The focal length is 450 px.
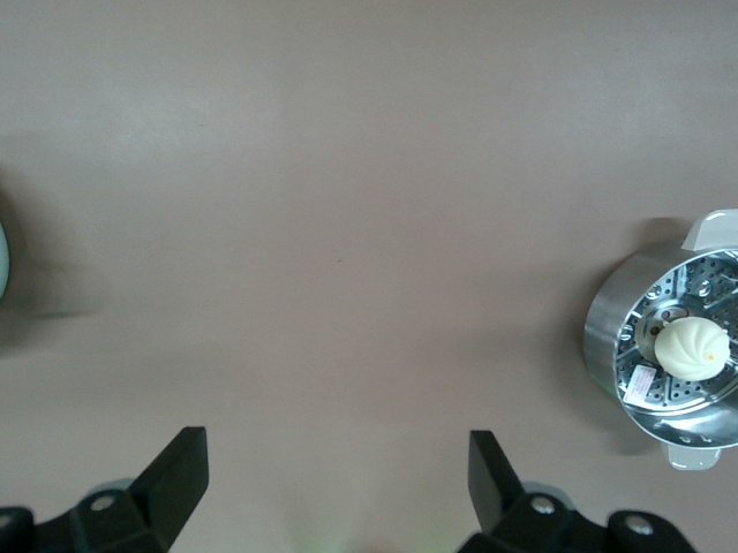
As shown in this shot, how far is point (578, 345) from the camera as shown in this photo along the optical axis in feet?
1.873

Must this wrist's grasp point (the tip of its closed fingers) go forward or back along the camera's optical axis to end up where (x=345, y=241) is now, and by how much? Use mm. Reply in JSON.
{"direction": "forward", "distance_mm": 376}

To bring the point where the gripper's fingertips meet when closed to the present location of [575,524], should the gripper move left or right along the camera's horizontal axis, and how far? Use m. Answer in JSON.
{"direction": "right", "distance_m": 0.058}

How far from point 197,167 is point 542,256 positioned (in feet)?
1.399

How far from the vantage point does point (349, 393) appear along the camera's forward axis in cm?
58.4

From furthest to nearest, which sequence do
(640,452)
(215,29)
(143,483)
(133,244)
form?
(640,452) > (133,244) > (215,29) > (143,483)

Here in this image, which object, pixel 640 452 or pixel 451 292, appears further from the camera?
pixel 640 452

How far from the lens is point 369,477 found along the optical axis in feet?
2.008

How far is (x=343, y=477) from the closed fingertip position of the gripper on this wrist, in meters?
0.498

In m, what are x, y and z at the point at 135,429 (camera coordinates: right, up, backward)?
(-0.318, -0.203, -0.595)

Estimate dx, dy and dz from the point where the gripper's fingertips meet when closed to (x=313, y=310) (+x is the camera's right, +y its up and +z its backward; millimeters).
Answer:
(-63, 20, -395)

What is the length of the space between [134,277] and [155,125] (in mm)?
185

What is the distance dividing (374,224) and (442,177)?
0.317 ft

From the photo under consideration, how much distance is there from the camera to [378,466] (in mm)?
608

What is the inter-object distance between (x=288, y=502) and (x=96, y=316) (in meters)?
0.359

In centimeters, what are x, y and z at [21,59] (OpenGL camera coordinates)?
(-39.2, 24.5, -49.6)

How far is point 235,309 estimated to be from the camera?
0.559 m

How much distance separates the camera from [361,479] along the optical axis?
61.3cm

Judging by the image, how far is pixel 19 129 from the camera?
0.512 meters

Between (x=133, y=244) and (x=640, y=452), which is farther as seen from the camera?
(x=640, y=452)

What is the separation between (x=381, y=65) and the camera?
0.497 metres

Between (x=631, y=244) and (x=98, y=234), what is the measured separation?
25.58 inches

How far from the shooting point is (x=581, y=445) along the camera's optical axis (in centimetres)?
60.2

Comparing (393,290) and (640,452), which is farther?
(640,452)

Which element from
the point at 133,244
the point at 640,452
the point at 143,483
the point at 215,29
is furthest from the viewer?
the point at 640,452

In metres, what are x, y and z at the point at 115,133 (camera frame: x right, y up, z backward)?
(-0.297, 0.169, -0.513)

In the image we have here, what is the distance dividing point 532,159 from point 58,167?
0.557 m
